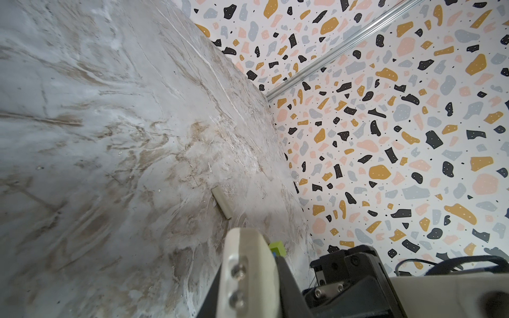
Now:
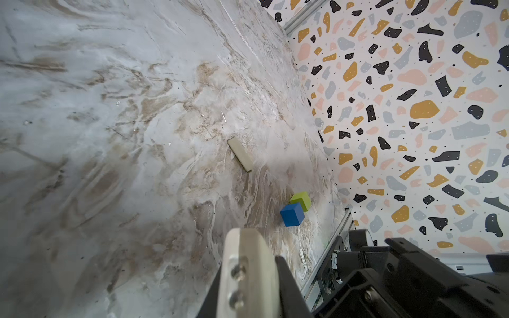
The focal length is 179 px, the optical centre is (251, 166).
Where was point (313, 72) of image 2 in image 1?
[290, 132]
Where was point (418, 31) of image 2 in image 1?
[368, 112]
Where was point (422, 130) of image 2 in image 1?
[380, 189]
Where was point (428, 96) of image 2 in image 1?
[381, 162]
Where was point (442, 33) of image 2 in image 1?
[385, 116]
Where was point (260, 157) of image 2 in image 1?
[240, 206]
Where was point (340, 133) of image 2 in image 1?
[313, 186]
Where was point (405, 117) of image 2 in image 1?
[365, 177]
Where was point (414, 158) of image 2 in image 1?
[376, 213]
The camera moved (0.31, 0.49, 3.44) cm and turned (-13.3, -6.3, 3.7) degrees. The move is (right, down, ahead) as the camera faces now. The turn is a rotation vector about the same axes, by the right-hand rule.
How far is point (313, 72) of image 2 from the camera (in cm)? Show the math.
Same point in image 1: (290, 132)
Lens distortion: small, but non-square pixels can throw off triangulation
Estimated depth ~ 72.4 cm
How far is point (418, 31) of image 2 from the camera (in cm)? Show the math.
Same point in image 1: (368, 112)
Lens distortion: small, but non-square pixels can throw off triangulation
Estimated depth ~ 54.3 cm
